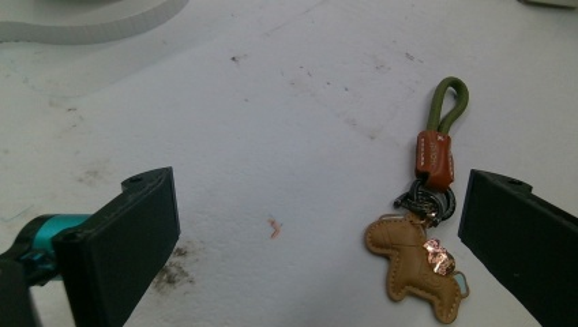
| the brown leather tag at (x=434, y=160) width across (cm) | 2.2 |
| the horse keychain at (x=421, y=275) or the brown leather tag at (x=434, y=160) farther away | brown leather tag |
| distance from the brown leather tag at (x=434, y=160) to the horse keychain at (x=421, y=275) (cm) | 6.9 |
